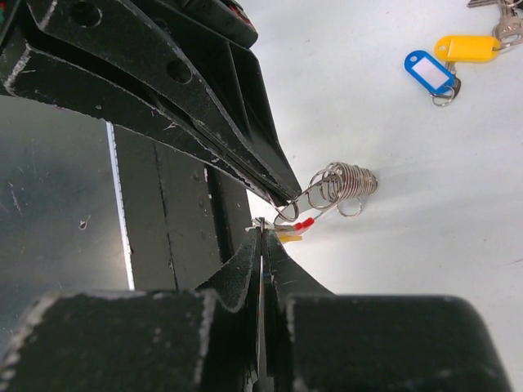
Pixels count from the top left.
**Question:** How wide do my fingers need to spread to hold the blue-tagged key seen at <422, 65> in inches? A rough figure will do.
**Answer:** 1 in.

**Question:** Along the viewing direction, how far away is the blue-tagged key seen at <422, 65> in inches? A rough figure will do.
**Answer:** 11 in.

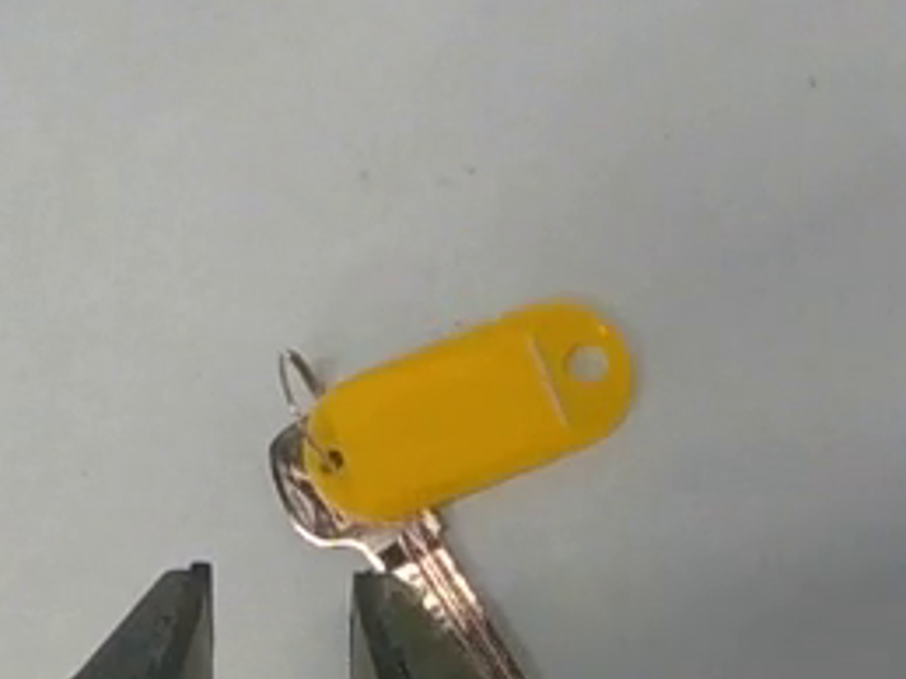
**Question:** Along the viewing direction, how far away is the smooth yellow plastic tag seen at <519, 393> in inches? A rough figure will do.
**Answer:** 8 in.

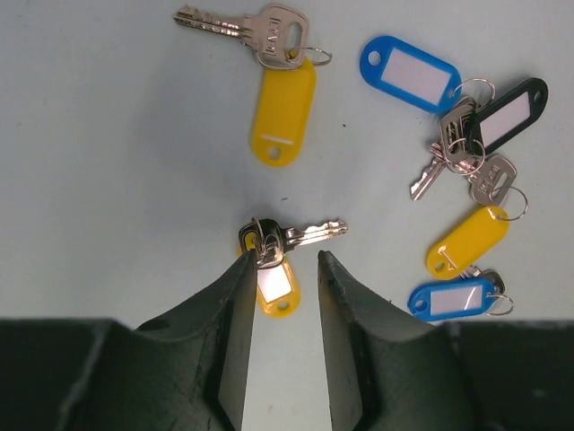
**Question:** Along the viewing direction, how far away is the smooth yellow plastic tag seen at <481, 231> in inches? A rough figure will do.
**Answer:** 7 in.

